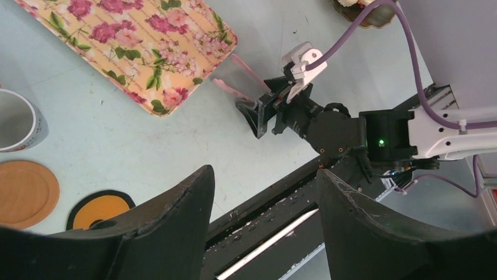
Question: Determine whether the gripper lies to the right or left of the orange coaster at [27, 191] in image coordinates.
Answer: right

Question: From the mug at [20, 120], is the gripper toward the right or left edge of the image?
Answer: right

Question: Regarding the picture, is the mug down or up from the orange coaster at [27, 191]?
Answer: up

Question: Would the fingertips undershoot the mug if the gripper advanced 0.08 m?
Answer: yes

